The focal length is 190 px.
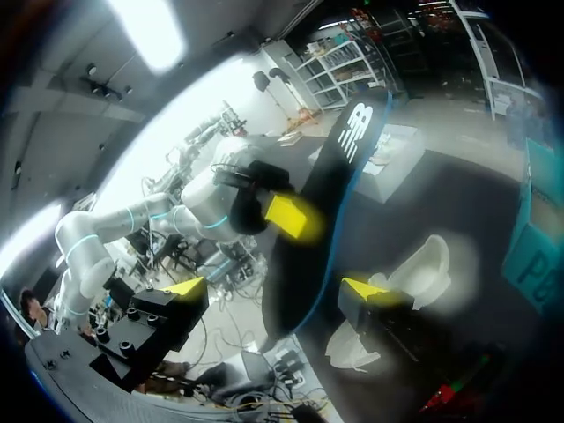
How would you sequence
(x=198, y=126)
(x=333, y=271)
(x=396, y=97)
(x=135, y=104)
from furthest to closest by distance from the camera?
(x=135, y=104) → (x=396, y=97) → (x=198, y=126) → (x=333, y=271)

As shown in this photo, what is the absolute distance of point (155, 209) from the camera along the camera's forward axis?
0.550 m

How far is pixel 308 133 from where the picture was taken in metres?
3.956

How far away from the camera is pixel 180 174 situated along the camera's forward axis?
1529 millimetres

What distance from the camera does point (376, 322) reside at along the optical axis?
0.064m

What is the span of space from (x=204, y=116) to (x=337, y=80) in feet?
11.071

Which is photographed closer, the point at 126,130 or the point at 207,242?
the point at 207,242

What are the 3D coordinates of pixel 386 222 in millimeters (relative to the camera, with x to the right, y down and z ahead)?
(288, 24, 426)

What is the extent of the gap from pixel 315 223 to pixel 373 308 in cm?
8.8

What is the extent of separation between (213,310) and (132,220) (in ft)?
5.385

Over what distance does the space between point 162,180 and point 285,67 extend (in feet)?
14.838

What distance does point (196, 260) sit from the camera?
1.924m

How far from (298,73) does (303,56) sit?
564 millimetres

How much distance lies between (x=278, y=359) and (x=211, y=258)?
1268 millimetres

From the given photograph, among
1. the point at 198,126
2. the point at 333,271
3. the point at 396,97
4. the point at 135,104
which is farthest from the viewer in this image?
the point at 135,104

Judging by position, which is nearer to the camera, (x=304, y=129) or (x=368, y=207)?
(x=368, y=207)

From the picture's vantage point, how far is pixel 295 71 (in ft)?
13.026

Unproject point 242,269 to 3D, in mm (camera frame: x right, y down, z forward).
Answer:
(-354, 584, 1873)

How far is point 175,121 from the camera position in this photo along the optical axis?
348.9 centimetres

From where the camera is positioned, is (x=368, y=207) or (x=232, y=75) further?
(x=232, y=75)

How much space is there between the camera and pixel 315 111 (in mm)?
4618

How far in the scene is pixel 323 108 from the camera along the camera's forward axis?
4.345 meters

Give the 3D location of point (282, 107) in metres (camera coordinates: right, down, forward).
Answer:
(0.155, -2.786, 4.308)
